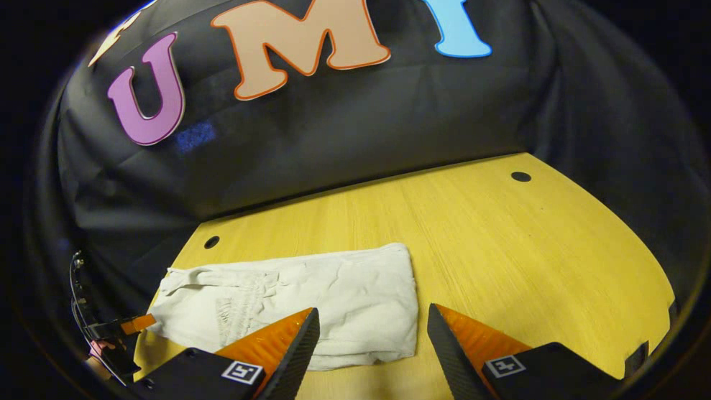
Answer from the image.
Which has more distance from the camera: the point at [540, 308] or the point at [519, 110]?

The point at [519, 110]

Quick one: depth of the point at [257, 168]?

0.588 meters

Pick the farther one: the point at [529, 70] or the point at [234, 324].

The point at [529, 70]

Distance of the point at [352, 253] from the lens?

0.406 meters

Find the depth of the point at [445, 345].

0.098 meters

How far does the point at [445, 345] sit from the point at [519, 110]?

0.718 meters

